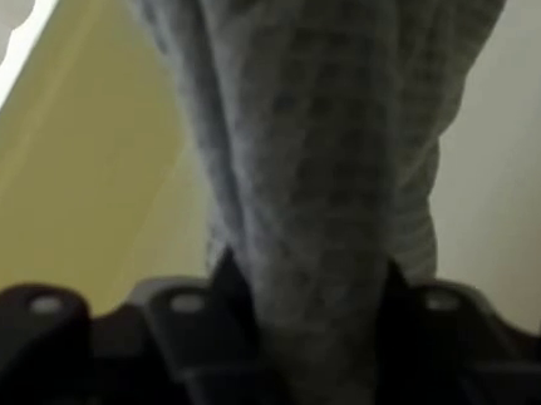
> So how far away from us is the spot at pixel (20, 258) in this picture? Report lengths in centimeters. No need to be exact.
35 centimeters.
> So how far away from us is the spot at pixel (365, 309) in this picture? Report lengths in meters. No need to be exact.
0.13 meters.
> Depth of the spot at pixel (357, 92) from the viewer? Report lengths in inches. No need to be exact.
5 inches.
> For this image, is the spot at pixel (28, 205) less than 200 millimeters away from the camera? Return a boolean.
False
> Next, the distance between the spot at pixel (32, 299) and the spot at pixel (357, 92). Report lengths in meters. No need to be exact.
0.05 meters.
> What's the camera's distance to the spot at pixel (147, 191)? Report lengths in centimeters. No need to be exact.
39 centimeters.
